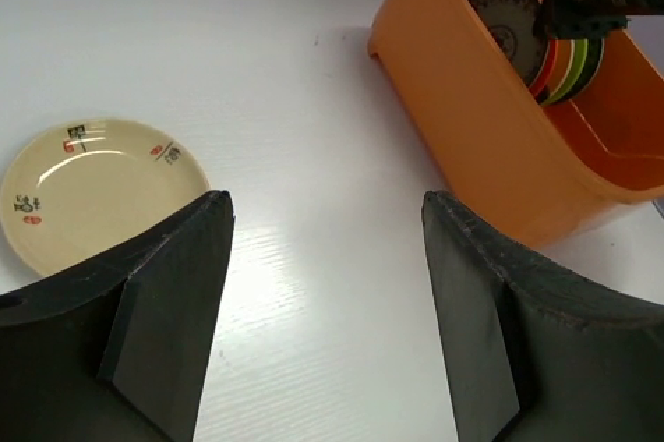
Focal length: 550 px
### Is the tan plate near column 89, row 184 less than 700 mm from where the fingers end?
Yes.

